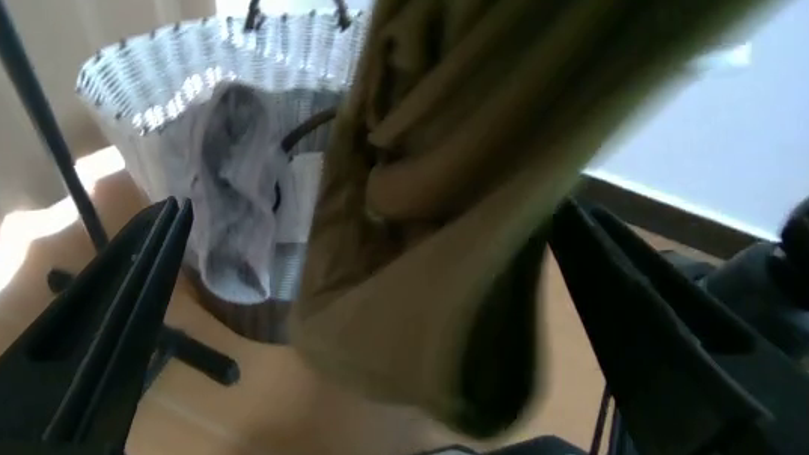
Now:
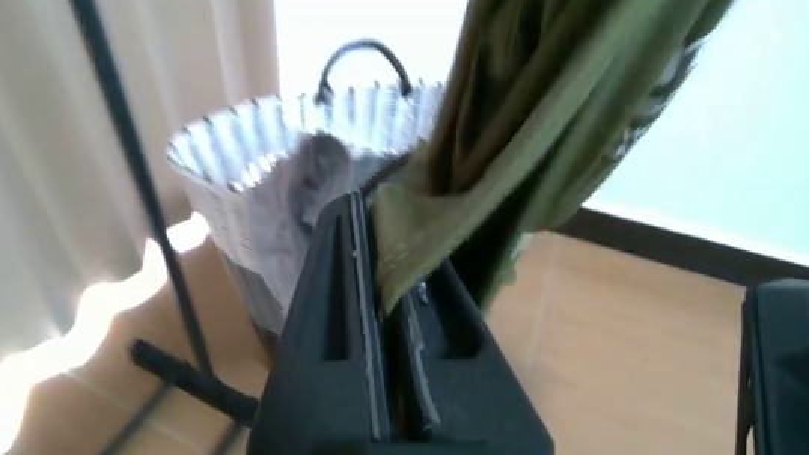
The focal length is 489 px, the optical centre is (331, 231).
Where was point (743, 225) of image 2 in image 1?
[657, 173]
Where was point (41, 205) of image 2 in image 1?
out of view
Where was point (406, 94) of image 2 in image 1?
[342, 26]
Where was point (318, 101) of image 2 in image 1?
[247, 28]
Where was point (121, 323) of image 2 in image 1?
[38, 250]
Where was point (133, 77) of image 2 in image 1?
out of view
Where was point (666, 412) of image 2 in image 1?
[565, 343]
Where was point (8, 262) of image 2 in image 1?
out of view
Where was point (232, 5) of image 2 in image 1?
out of view
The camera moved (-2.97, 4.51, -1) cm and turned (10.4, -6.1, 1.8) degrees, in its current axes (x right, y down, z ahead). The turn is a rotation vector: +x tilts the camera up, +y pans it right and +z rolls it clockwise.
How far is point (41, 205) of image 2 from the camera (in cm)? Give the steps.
Match in image 1: out of view, so can't triangulate
Depth ≈ 77.4 cm
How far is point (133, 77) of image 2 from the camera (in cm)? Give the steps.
Match in image 1: out of view, so can't triangulate
Depth ≈ 86.3 cm
